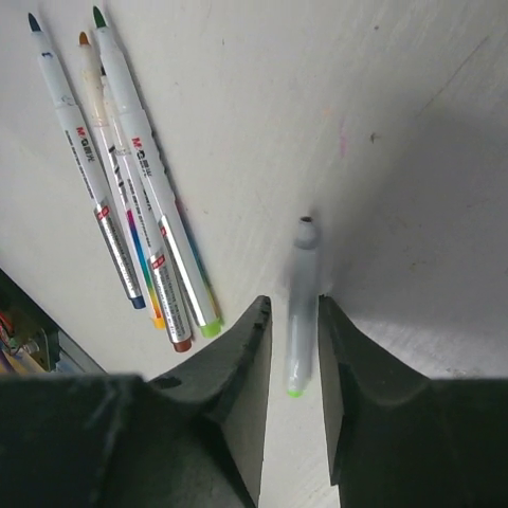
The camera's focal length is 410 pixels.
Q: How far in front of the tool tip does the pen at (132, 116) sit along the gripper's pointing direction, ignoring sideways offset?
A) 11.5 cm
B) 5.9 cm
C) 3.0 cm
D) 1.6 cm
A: B
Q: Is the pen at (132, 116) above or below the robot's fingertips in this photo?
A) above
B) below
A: A
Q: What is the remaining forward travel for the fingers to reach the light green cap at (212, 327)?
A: 1.2 cm
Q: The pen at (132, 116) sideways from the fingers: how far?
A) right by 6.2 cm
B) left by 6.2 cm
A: B
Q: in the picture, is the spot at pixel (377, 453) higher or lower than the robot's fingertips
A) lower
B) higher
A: A
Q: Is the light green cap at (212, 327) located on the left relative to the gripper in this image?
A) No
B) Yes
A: B
